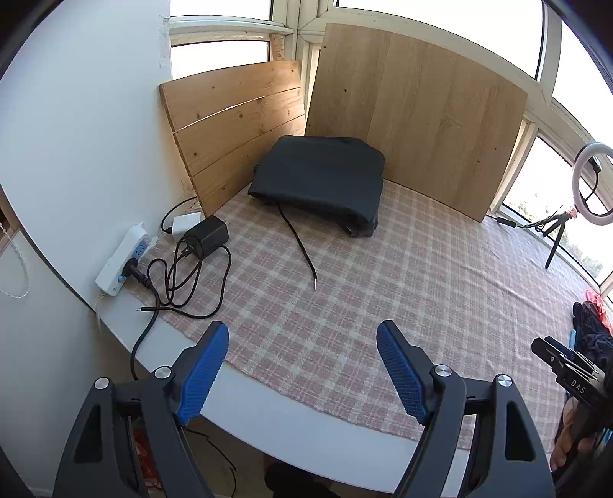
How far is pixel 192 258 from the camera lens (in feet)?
1.21

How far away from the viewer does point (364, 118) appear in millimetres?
515

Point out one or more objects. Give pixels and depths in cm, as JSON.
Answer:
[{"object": "black drawstring", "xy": [297, 241], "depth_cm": 41.0}, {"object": "desk", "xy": [268, 398], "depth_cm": 24.5}, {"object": "slatted pine board", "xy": [234, 126], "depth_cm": 41.7}, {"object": "folded black garment", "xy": [322, 176], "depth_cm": 45.1}, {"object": "big oak-look panel", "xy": [418, 107], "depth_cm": 43.7}]

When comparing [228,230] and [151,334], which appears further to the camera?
[228,230]

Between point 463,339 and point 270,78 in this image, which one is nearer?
point 463,339

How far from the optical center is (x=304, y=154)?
472 mm

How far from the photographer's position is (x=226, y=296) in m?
0.33

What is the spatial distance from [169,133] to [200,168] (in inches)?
3.61

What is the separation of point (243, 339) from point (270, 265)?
0.425ft

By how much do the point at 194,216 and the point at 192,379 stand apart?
382 millimetres

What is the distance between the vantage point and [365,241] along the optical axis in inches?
16.56

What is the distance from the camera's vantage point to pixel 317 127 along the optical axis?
581 mm

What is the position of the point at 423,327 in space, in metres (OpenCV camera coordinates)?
(0.187, 0.110, 0.316)

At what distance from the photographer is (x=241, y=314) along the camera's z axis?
31.5 cm

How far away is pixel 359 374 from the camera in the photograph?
0.27 m

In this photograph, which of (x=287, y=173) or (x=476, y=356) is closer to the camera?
(x=476, y=356)

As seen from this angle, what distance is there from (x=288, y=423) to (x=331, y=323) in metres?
0.15

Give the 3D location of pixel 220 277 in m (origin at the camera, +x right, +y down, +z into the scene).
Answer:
(-0.128, 0.032, 0.351)
